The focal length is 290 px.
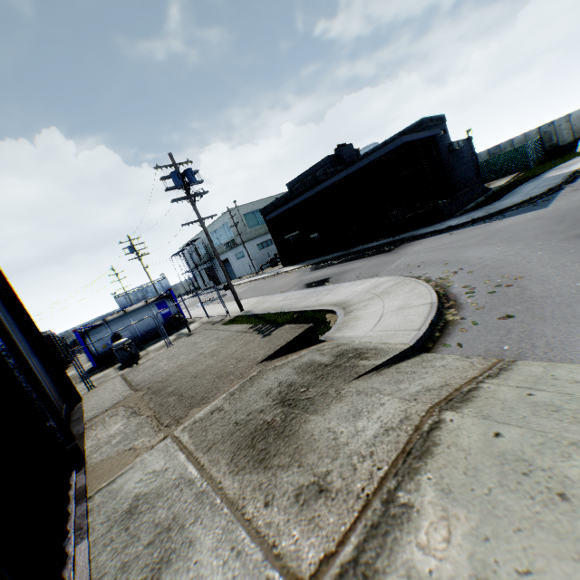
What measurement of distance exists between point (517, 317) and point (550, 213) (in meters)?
9.21

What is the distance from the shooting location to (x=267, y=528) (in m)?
2.90

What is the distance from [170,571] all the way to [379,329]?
19.8ft

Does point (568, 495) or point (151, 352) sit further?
point (151, 352)

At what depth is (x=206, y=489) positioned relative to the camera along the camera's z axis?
3779 mm

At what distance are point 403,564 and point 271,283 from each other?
25098 mm

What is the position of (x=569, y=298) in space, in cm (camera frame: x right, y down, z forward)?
(554, 17, 574)

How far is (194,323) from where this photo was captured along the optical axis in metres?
21.1

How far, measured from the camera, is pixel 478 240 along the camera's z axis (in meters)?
12.3

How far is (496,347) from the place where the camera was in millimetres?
5242

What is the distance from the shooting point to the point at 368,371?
521 centimetres

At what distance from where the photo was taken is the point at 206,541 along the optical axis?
305 centimetres

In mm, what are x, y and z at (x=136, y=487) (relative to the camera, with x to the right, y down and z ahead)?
(-2355, 3021, 4445)

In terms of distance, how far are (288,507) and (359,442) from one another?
1.05 metres

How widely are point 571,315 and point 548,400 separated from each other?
301 cm

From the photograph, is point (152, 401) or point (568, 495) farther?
point (152, 401)

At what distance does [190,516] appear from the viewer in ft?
11.4

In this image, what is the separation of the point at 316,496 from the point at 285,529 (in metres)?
0.42

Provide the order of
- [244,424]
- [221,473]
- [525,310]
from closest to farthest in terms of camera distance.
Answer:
[221,473]
[244,424]
[525,310]

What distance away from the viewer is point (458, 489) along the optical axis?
99.3 inches

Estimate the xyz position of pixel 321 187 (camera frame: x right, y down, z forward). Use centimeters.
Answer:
(255, -838, 2362)

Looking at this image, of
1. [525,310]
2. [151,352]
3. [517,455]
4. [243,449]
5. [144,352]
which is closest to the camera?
[517,455]

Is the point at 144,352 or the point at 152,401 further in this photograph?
the point at 144,352
